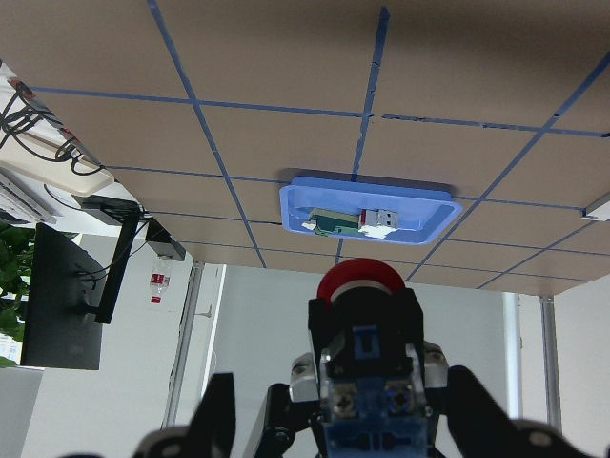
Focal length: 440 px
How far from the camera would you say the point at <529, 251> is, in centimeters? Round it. It's roughly 108 centimeters from the lens.
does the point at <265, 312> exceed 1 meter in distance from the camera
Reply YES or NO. YES
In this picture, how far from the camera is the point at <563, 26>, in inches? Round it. Somewhere near 17 inches.
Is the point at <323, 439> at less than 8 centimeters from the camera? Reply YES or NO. NO
